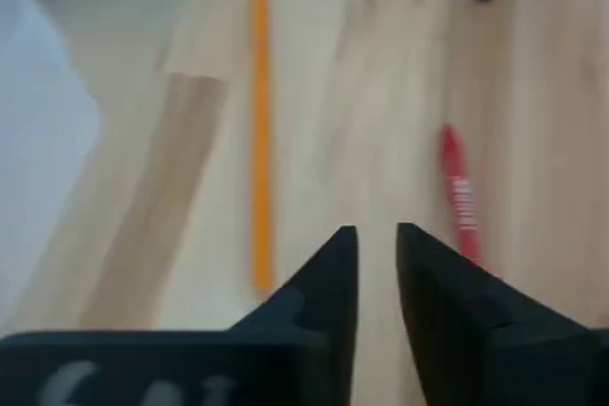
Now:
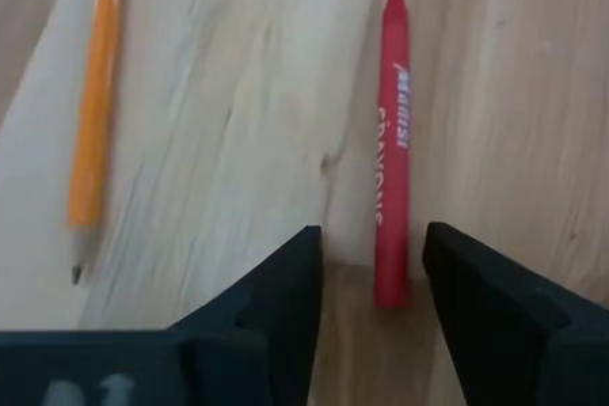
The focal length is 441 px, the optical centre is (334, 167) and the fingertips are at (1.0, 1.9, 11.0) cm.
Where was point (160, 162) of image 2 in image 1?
[310, 244]
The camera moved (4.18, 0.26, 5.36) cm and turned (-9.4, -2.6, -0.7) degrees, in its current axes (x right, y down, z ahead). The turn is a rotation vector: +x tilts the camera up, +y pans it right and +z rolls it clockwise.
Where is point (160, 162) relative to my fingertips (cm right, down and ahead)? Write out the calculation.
Same point in image 1: (310, 244)
Lens distortion: small
Without the rotation = (310, 244) rotated by (9.4, 2.6, 0.7) degrees = (330, 171)
Parallax in x = 330 - 160 = 170 px
Pixels from centre = 330 - 334 = -4 px
Depth = (focal length * move right - pixels from centre * move ahead) / parallax = (441 * 4.18 - (-4) * 5.36) / 170 = (1843.38 - (-21.44)) / 170 = 1864.82 / 170 = 11.0 cm
Right of the camera = (x - centre x) * depth / focal length = (160 - 334) * 11.0 / 441 = -4.3 cm
Down from the camera = (y - centre y) * depth / focal length = (162 - 167) * 11.0 / 441 = -0.1 cm
Offset = (right, down, depth) - fingertips = (-4.3, -0.1, 11.0) - (1.0, 1.9, 11.0) = (-5.3, -2.0, 0.0) cm
Would the fingertips close on that exact spot? no
